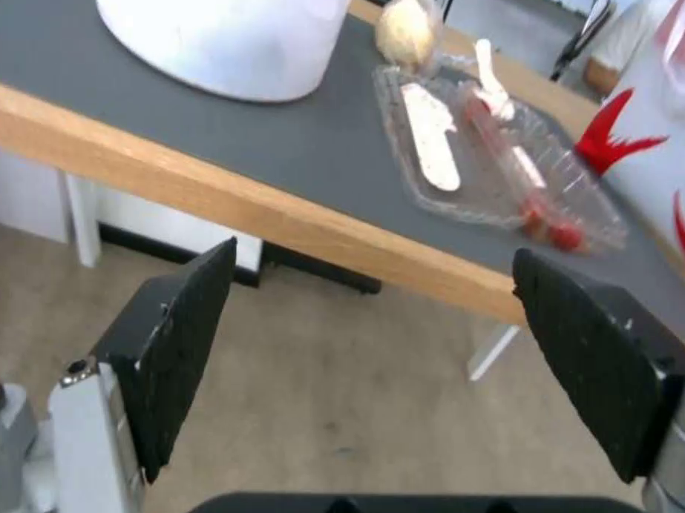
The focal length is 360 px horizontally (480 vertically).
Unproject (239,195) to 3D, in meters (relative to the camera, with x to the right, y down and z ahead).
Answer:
(-0.061, -0.027, 0.213)

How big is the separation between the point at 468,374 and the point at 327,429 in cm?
60.1

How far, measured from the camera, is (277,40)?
0.794 feet

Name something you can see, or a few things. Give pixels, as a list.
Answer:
- clear hinged tray (495, 155)

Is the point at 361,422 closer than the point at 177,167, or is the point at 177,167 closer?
the point at 177,167

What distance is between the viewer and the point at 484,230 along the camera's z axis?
0.293 meters

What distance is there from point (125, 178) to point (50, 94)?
0.054 m

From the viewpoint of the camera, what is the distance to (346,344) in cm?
122.4

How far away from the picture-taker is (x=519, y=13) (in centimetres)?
285.3

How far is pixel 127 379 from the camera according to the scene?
0.071m

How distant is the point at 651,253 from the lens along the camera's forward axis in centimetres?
39.8

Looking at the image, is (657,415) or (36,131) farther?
(36,131)

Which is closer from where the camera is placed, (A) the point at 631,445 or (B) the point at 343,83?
(A) the point at 631,445

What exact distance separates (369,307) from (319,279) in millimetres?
203

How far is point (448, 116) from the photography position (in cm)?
38.1

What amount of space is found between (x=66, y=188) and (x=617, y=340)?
48.56 inches

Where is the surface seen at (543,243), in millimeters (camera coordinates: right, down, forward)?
(177, -9, 317)

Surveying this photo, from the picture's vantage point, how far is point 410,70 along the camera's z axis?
17.93 inches
